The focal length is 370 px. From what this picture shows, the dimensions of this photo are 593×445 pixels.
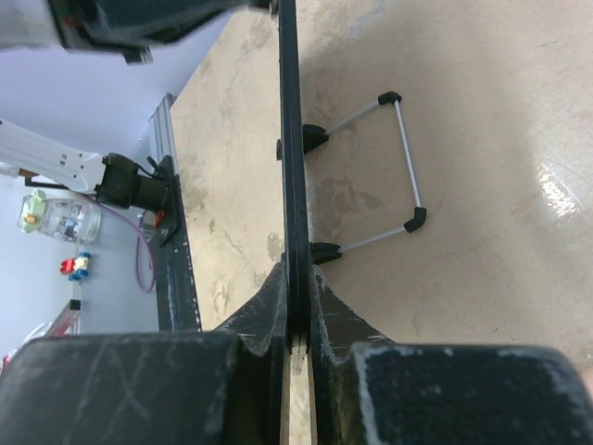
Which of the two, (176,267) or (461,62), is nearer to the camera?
(461,62)

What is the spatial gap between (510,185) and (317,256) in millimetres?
193

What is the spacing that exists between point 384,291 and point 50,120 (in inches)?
34.50

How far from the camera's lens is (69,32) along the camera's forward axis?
17.1 cm

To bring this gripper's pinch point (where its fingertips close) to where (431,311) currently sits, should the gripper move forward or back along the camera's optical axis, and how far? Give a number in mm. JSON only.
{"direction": "forward", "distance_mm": 157}

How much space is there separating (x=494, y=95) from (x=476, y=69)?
0.114ft

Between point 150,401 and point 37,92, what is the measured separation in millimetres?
977

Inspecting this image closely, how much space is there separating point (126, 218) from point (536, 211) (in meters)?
0.841

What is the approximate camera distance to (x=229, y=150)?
23.75 inches

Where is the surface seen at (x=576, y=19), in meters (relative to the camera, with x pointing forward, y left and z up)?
(0.277, -0.209, 0.160)

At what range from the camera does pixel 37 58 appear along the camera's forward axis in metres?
0.724

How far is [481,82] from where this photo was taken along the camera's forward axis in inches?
12.59

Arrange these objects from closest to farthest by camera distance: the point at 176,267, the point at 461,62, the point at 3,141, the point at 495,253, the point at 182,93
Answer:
1. the point at 495,253
2. the point at 461,62
3. the point at 3,141
4. the point at 176,267
5. the point at 182,93

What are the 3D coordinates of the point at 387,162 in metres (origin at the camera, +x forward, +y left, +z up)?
(0.372, -0.086, 0.067)

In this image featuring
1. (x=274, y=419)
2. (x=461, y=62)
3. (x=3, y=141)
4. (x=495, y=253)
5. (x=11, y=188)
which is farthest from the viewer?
(x=11, y=188)

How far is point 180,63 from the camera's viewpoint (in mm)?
806

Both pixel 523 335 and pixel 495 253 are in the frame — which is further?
pixel 495 253

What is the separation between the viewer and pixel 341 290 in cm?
37.7

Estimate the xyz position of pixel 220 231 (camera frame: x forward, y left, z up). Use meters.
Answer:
(0.569, 0.131, -0.005)

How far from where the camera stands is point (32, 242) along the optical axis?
3.590 feet

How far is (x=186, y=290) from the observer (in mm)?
595

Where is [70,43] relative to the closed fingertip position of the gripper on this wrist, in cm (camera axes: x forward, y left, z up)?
(2.7, 11.3, 10.9)

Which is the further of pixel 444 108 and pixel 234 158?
pixel 234 158

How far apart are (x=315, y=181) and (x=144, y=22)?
277 mm

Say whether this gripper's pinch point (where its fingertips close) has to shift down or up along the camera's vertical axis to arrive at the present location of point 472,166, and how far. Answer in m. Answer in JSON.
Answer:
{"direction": "up", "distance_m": 0.071}

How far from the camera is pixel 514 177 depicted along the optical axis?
283 mm

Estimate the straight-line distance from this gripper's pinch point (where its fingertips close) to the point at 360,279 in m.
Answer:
0.225
